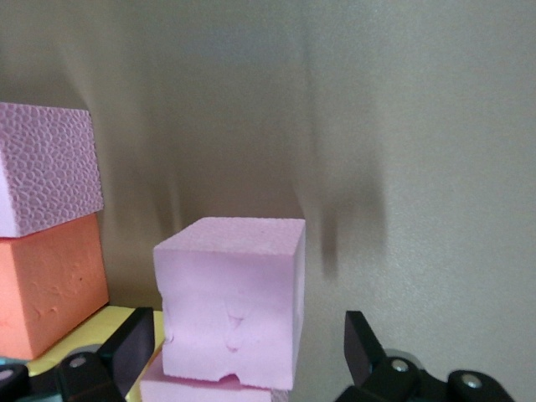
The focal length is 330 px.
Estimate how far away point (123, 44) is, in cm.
17.8
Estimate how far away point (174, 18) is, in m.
0.170
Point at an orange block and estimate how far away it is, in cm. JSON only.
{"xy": [53, 280], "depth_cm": 17.0}
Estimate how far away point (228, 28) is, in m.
0.167
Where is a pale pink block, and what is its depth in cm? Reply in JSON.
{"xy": [159, 387], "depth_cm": 14.0}
